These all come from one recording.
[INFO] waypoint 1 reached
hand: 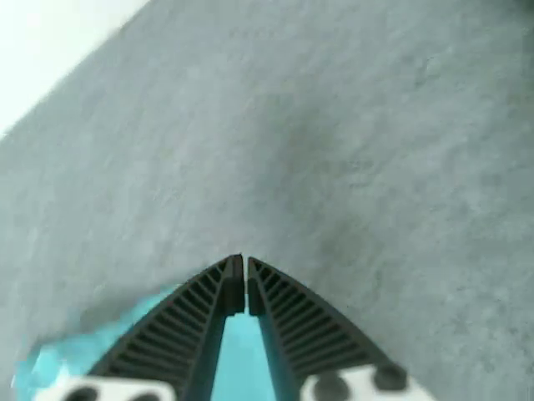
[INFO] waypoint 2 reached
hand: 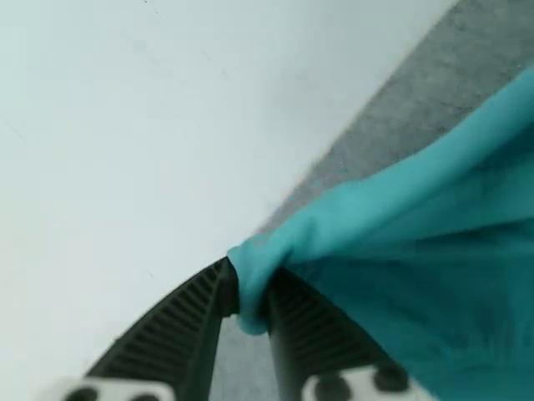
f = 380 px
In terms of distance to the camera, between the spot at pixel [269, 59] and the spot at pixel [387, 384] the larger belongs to the spot at pixel [269, 59].
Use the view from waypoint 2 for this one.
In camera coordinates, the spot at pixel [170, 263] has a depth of 34.4 cm.
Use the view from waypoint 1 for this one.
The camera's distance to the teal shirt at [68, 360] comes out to 30.3 cm.
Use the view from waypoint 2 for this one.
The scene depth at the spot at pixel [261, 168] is 31.8 cm.
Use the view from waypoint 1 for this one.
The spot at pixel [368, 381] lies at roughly 7.4 cm from the camera.
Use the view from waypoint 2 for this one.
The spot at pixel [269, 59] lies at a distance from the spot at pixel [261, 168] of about 9.0 cm.
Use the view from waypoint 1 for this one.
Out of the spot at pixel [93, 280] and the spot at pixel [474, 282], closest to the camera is the spot at pixel [474, 282].
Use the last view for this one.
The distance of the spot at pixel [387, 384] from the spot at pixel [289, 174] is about 26.8 cm.
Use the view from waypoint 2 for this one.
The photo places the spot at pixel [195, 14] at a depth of 23.0 cm.
